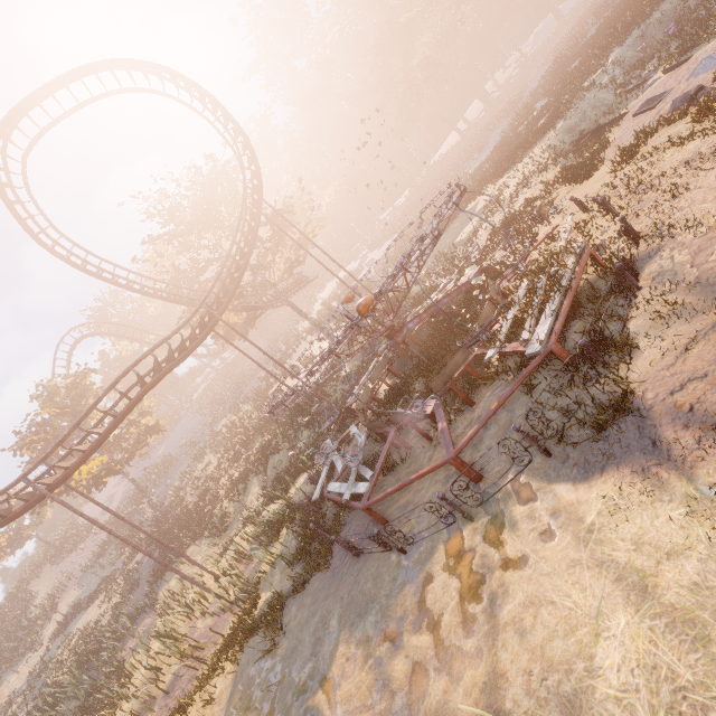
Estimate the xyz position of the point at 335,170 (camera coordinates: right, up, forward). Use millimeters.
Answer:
(-3904, 31897, 60938)

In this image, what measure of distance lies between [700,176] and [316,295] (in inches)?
2270

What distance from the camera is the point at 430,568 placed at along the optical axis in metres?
7.31

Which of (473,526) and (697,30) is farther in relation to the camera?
(697,30)

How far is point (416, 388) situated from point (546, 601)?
351 inches

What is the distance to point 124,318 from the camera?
6725cm

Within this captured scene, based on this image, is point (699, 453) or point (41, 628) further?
point (41, 628)

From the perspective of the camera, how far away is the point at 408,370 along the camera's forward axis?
17.1 meters

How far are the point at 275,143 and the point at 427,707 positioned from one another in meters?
71.6

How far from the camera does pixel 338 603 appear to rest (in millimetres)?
9031

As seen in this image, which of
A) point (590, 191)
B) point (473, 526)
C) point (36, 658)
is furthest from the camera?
point (36, 658)

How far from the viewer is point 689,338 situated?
5691 mm

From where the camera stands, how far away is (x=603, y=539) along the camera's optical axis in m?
4.89

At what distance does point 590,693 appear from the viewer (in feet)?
13.0

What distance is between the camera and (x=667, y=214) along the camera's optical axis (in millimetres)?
8148

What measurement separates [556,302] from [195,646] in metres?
17.2

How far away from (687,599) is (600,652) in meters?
1.14

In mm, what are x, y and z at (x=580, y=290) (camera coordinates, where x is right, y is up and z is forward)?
(5374, 1638, 8664)

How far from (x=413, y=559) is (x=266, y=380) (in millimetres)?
37528

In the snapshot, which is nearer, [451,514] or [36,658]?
[451,514]

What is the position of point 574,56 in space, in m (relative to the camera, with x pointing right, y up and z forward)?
(19.86, 27.66, 32.84)

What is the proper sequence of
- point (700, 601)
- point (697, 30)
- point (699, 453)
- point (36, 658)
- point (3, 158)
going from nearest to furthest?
point (700, 601) < point (699, 453) < point (697, 30) < point (3, 158) < point (36, 658)

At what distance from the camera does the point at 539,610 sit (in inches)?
195
